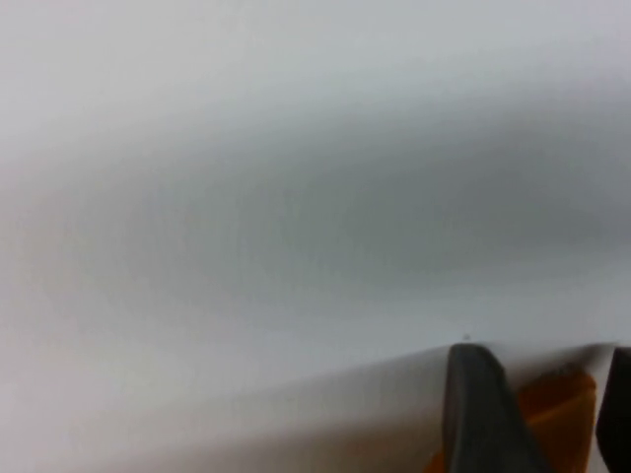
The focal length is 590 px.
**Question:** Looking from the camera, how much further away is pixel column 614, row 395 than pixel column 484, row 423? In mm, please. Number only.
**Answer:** 24

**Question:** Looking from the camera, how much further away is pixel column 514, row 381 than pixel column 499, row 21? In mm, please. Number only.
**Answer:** 22

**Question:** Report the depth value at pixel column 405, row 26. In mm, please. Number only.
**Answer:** 98

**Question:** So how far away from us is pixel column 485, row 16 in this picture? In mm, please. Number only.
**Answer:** 98

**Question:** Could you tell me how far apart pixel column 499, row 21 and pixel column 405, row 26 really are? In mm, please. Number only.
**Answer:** 16

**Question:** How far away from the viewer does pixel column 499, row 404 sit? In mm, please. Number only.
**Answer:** 88

